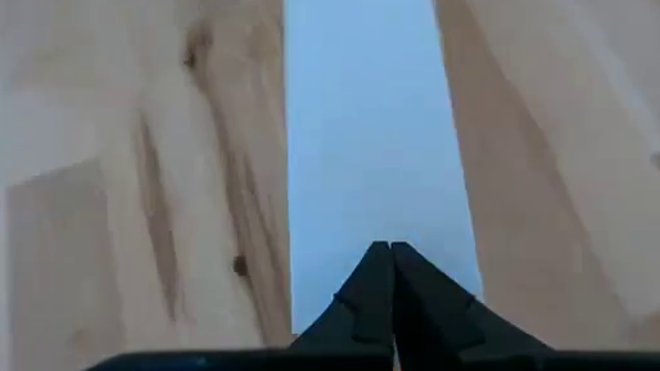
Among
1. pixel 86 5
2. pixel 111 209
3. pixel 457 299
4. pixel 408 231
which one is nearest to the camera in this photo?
pixel 457 299

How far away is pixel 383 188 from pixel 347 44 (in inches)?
2.12

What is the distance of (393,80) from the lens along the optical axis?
135 mm

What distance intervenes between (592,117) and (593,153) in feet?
0.051

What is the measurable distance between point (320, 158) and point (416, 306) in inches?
2.41

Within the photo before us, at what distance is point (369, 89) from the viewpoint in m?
0.135

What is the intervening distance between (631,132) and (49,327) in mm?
232

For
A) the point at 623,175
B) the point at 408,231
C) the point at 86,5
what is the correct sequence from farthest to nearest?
the point at 86,5
the point at 623,175
the point at 408,231

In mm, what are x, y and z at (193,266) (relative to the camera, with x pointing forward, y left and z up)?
(161, 51, -31)

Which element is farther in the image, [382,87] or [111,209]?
[111,209]

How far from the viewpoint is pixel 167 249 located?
0.165 m

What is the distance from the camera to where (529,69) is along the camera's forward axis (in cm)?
16.7

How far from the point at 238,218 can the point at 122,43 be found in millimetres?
111

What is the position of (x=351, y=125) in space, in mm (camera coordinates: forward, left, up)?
(131, -7, 19)

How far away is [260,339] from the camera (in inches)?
5.80

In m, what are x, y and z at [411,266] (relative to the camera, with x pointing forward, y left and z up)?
(0.088, -0.018, -0.017)

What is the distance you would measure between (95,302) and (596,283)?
0.596 ft

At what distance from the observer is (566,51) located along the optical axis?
0.166 meters

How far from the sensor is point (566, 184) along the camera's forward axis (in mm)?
148

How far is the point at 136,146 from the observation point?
18.4cm

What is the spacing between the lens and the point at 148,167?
17.9 centimetres

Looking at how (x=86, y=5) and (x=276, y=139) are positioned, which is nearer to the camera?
(x=276, y=139)

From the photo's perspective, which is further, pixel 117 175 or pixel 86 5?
pixel 86 5
